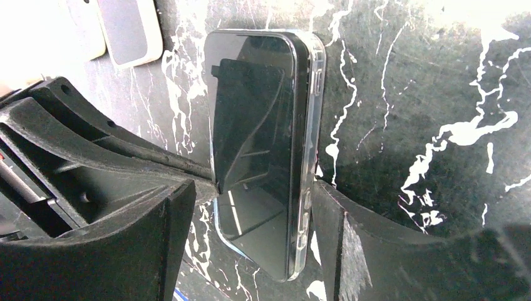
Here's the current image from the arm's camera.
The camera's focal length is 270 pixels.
Prompt: teleop check: sideways distance from claw to the phone @ (264, 64) in inches?
Response: right 0.3in

Prompt: Distance the end effector must still advance to come level with the phone @ (264, 64) in inches?
Response: 1.3in

